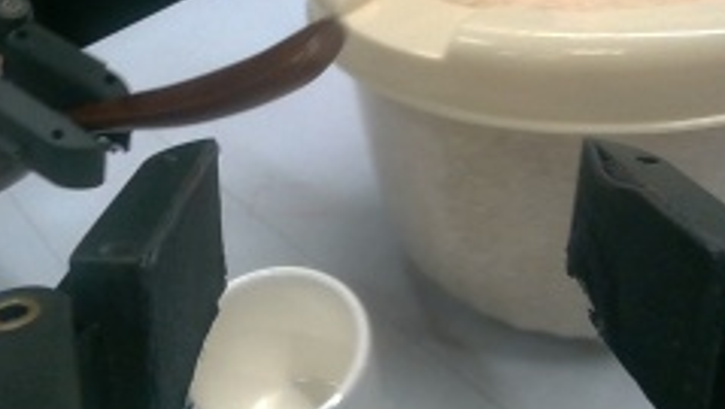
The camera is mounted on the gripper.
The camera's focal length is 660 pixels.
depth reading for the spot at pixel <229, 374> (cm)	24.1
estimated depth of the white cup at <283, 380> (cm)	26.4
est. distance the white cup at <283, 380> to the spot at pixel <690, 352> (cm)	20.5
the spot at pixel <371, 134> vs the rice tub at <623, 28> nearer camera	rice tub at <623, 28>
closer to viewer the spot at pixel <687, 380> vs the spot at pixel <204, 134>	spot at pixel <687, 380>
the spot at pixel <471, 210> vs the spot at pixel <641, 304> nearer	spot at pixel <641, 304>
